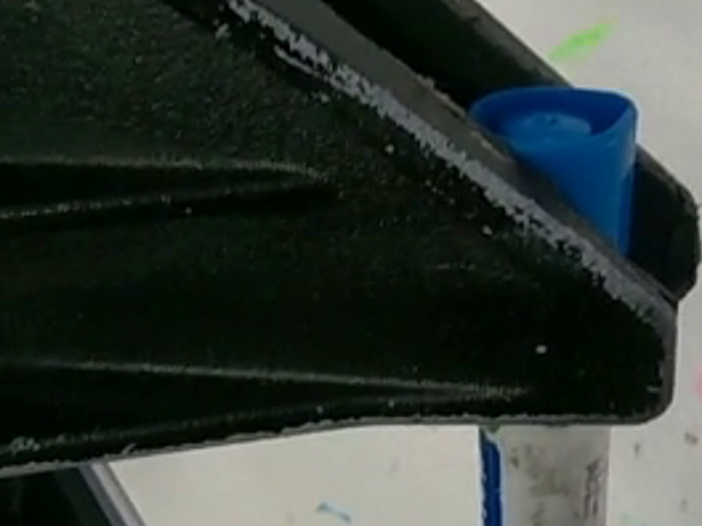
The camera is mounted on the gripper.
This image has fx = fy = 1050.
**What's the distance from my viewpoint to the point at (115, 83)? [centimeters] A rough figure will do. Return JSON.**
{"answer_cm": 9}

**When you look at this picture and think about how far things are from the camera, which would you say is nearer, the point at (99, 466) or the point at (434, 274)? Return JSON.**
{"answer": "point at (434, 274)"}

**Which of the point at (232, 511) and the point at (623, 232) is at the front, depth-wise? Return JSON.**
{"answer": "point at (623, 232)"}

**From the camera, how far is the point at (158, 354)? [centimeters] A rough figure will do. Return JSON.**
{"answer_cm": 10}

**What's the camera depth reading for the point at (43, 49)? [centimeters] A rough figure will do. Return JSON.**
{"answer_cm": 9}

